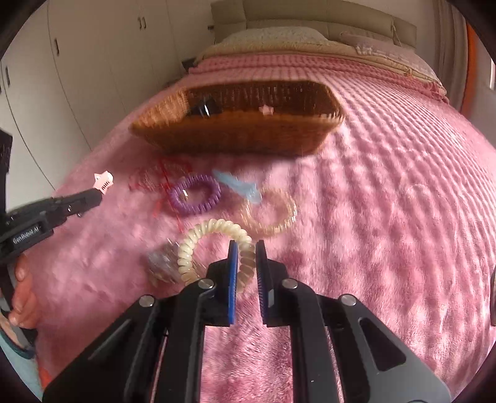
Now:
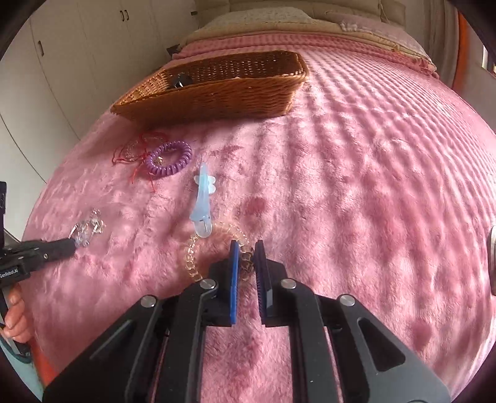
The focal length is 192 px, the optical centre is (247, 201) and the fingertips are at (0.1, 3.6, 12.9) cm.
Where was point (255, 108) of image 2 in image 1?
[286, 147]
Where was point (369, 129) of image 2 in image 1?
[395, 173]
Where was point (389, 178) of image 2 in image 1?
[412, 228]
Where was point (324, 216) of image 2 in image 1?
[356, 270]
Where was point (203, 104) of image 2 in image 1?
[232, 138]
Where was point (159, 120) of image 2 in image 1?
[182, 147]
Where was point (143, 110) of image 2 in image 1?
[166, 137]
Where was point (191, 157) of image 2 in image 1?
[220, 197]
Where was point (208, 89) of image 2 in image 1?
[238, 124]
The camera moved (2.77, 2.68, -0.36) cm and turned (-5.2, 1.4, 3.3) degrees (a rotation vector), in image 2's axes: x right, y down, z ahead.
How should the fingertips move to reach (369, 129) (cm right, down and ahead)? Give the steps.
Match in image 1: (395, 173)
Lens distortion: too large to triangulate
Depth by eye ~ 19.3 cm
Right of the camera ~ 15.4 cm
Down from the camera ~ -9.1 cm
Offset = (right, down, depth) - fingertips = (15.4, -9.1, 19.3) - (0.1, 3.6, 12.9) = (15.3, -12.7, 6.4) cm
Would closing now pinch that exact spot? no
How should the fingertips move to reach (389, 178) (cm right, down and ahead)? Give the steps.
Match in image 1: (412, 228)
Lens distortion: too large to triangulate
Depth by eye ~ 14.7 cm
Right of the camera ~ 13.7 cm
Down from the camera ~ -2.2 cm
Offset = (right, down, depth) - fingertips = (13.7, -2.2, 14.7) - (0.1, 3.6, 12.9) = (13.6, -5.8, 1.8) cm
Would closing now pinch that exact spot? no
